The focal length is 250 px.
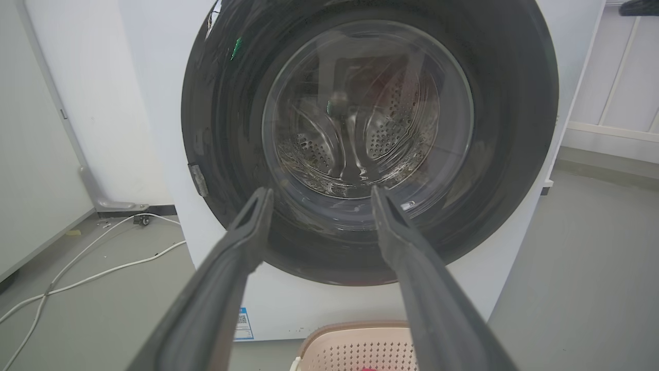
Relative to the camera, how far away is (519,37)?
0.285 meters

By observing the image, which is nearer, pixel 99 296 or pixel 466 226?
pixel 466 226

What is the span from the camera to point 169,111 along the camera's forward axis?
337 millimetres

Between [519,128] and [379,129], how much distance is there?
0.194 meters

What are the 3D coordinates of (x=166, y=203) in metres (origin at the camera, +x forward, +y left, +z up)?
(1.062, 0.684, -0.107)

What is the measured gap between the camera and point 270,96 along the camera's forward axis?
0.346 m

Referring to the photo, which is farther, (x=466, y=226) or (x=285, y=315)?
(x=285, y=315)

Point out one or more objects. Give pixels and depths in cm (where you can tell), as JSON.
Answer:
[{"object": "white cable", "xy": [114, 269]}, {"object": "washing machine door", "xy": [368, 113], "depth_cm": 40.1}]

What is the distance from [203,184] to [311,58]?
0.224 m

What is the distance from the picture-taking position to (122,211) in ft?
3.398

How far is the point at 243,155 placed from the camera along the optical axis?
36.0cm

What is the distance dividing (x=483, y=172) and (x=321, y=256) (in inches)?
11.30

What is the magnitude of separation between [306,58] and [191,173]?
0.717 feet

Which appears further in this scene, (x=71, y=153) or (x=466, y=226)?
(x=71, y=153)

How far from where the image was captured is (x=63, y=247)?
90.5 cm

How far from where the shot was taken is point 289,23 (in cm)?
29.0

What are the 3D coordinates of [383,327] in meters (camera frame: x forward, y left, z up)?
(0.471, -0.106, -0.282)

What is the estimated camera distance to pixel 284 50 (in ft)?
1.027
